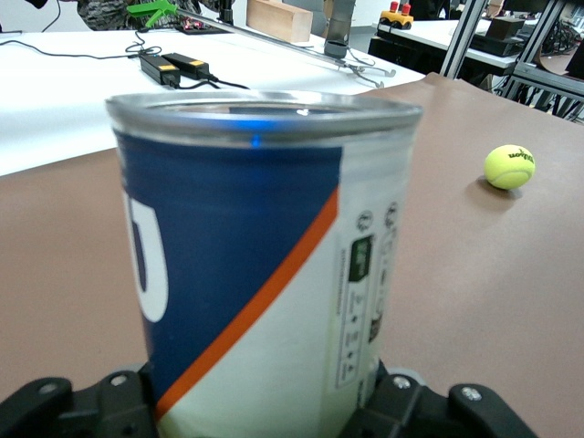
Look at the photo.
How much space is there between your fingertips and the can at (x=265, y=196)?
4.6 inches away.

